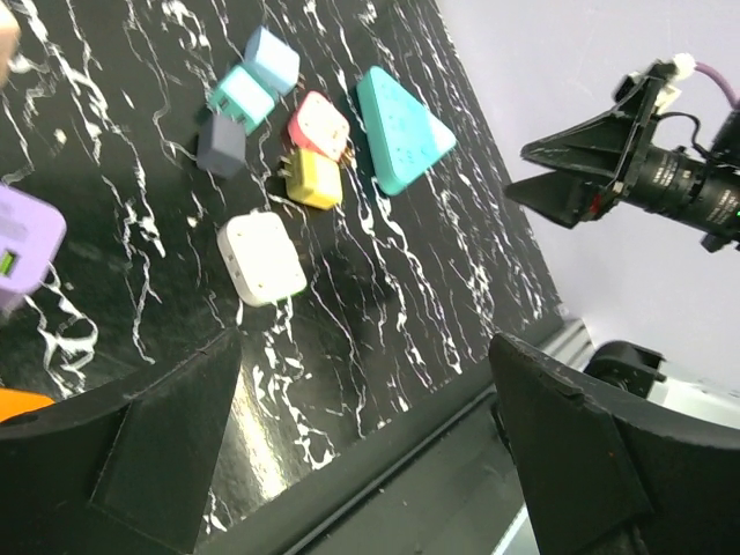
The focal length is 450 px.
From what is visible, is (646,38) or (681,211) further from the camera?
(646,38)

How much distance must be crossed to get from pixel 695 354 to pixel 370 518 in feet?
2.154

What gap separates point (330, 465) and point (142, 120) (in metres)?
0.284

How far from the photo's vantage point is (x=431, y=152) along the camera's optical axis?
522 millimetres

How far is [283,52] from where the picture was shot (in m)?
0.412

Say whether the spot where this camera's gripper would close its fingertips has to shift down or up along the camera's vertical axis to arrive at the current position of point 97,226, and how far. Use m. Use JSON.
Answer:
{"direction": "up", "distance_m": 0.053}

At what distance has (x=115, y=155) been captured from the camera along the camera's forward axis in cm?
29.3

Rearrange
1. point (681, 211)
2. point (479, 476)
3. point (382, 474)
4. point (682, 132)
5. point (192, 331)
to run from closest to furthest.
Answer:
point (192, 331), point (382, 474), point (681, 211), point (479, 476), point (682, 132)

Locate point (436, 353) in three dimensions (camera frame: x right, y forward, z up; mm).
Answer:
(68, 476, -75)

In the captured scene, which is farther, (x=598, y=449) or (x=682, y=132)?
(x=682, y=132)

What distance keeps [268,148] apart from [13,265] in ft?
0.761

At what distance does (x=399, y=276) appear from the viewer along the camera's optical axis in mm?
472

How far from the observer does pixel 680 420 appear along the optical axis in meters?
0.077

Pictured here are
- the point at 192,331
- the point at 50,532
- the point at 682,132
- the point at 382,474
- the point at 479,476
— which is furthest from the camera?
the point at 682,132

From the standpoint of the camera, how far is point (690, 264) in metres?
0.706

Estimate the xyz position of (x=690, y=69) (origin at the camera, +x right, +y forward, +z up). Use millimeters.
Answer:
(310, 433, 205)

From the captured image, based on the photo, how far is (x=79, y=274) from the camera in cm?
25.5

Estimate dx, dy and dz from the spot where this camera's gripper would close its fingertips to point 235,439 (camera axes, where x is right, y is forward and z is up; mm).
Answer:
(-86, 140, -83)

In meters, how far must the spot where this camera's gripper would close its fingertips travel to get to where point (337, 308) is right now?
0.246

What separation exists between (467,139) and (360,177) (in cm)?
31.6

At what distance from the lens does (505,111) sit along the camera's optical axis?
2.726 feet

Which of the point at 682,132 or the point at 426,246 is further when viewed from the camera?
the point at 682,132

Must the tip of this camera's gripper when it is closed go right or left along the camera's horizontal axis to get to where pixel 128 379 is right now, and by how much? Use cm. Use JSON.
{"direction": "left", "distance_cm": 5.0}

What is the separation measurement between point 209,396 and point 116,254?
0.645 ft

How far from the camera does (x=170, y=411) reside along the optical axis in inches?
3.83

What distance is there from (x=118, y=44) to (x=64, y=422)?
34.7 cm

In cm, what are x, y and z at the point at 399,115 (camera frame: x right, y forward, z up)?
(3.2, 51.1, 18.9)
